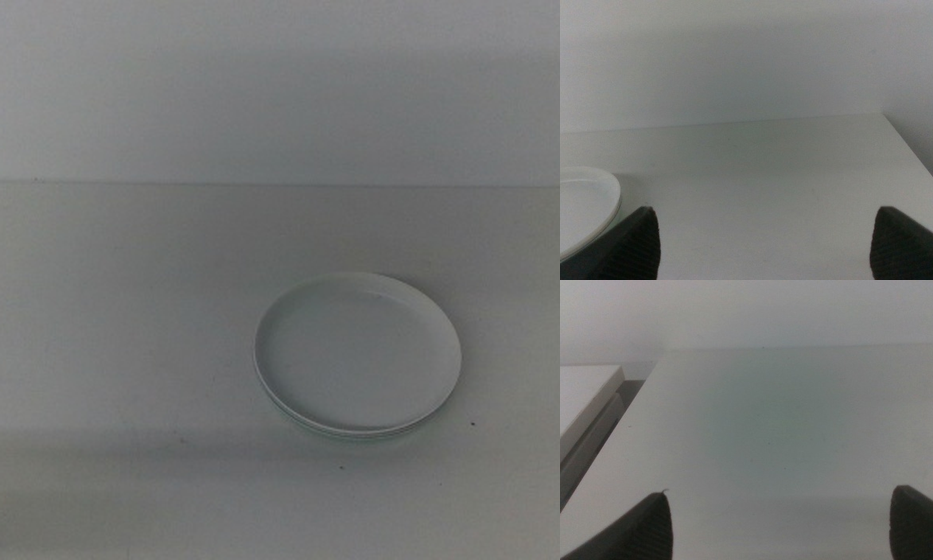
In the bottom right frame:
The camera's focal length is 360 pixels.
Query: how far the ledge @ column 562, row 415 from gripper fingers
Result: About 17.4 inches
